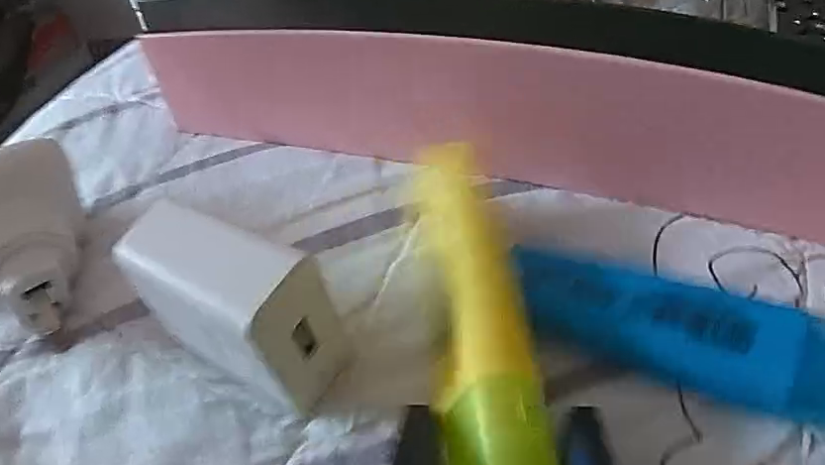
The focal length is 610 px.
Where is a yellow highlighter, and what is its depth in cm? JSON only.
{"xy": [483, 349], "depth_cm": 11.4}
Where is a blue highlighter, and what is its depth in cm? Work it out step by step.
Position in the image: (715, 341)
Endpoints: (696, 395), (723, 290)
Apparent size = sqrt((723 - 696)^2 + (395 - 290)^2) = 108 px
Physical size: about 2.2 cm
Distance from the camera = focal length * physical size / apparent size = 610 * 2.2 / 108 = 12.4 cm
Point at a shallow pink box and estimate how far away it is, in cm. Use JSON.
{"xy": [569, 121], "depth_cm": 15.6}
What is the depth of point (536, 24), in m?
0.139
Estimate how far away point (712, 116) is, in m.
0.140
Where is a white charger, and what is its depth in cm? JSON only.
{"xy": [230, 296], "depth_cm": 11.1}
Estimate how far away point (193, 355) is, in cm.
14.2
